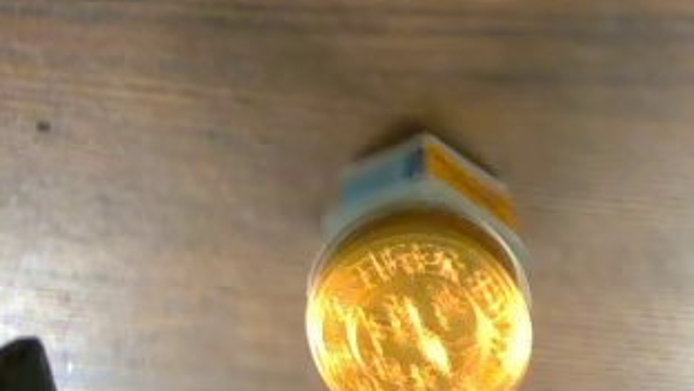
measured depth of the spot at (292, 374): 0.197 metres
sensor-to-spot at (132, 36) distance: 0.172 metres
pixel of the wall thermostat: No wall thermostat in this image
the gold lid located at (421, 316) distance from lens: 0.123 metres
